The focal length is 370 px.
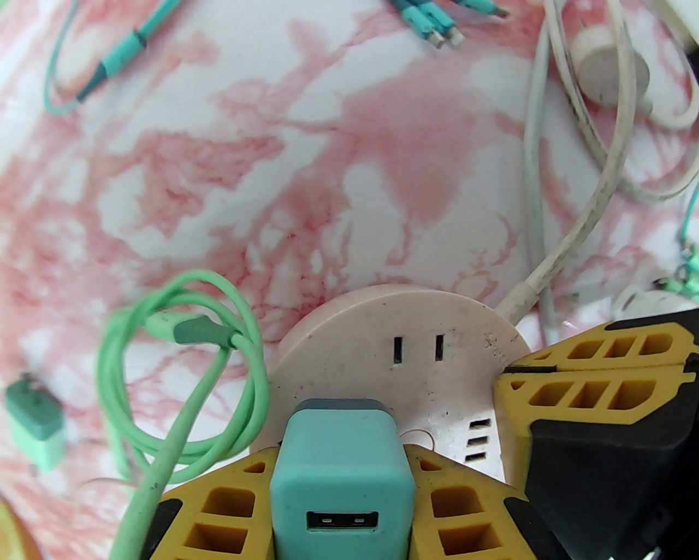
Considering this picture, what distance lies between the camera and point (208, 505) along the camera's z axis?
0.209ft

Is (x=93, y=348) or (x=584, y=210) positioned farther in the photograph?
(x=93, y=348)

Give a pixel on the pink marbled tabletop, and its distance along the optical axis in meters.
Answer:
(327, 136), 0.128 meters

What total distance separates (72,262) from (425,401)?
0.167 meters

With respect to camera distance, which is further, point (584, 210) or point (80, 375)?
point (80, 375)

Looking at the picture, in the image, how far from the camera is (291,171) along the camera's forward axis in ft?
0.429

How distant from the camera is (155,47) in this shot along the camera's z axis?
0.126m

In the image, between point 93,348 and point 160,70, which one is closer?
point 160,70

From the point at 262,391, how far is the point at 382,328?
3.6 centimetres

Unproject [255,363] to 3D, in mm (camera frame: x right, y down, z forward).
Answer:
(-22, 21, 93)

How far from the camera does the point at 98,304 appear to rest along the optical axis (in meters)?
0.145

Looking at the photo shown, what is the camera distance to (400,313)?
0.100 metres

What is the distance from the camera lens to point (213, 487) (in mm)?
67

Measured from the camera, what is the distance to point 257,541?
52 millimetres

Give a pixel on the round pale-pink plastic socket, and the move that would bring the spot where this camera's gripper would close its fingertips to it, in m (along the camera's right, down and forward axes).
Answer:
(404, 334), offset (0.023, -0.031, 0.008)

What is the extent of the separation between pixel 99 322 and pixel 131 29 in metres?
0.147

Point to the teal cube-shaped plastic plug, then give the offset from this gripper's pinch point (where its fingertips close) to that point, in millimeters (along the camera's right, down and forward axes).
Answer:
(339, 481), offset (5, -13, -38)

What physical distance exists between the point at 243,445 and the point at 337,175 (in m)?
0.095

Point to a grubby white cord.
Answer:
[546, 262]

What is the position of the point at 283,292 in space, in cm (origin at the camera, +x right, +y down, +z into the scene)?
(-2.1, 0.4, 13.7)

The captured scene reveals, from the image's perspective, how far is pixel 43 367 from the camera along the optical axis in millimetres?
154

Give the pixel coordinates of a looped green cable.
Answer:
[169,448]
